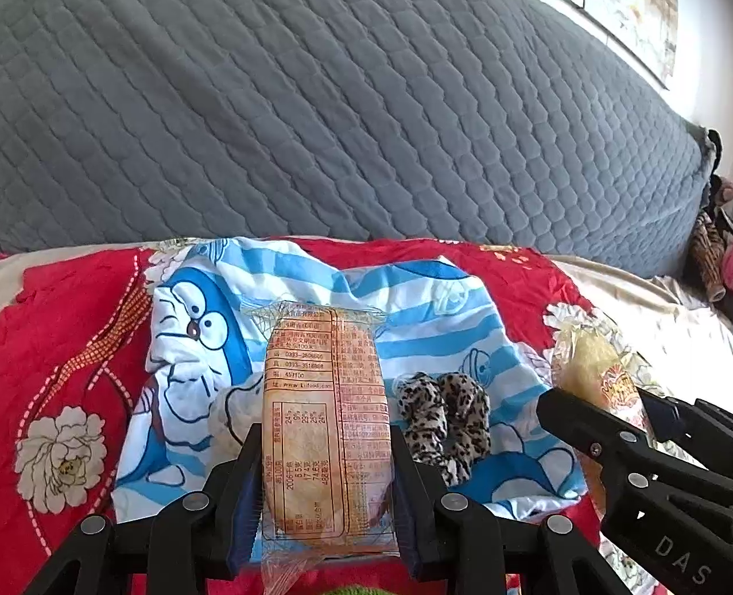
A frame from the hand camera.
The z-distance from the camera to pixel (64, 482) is 6.2 inches.
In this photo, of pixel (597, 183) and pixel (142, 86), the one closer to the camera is pixel (142, 86).
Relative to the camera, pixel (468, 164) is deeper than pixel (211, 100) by 6.5 inches.
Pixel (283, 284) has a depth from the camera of 12.0 inches.
